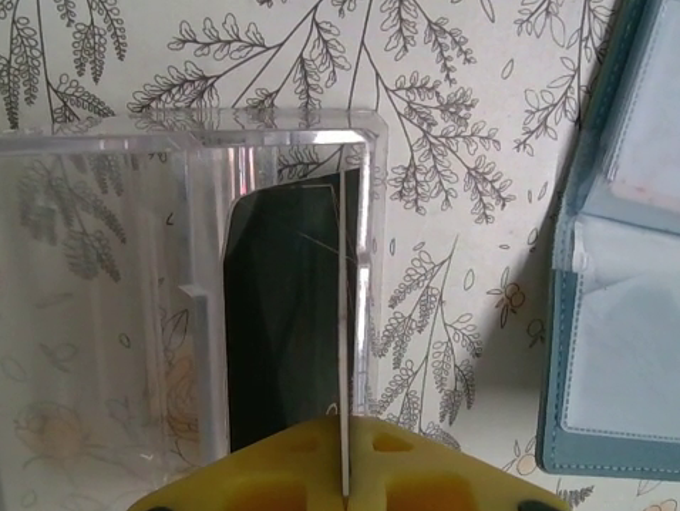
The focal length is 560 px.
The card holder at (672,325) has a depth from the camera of 17 centimetres.
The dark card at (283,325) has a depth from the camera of 14 centimetres.
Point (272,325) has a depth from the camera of 14 centimetres.
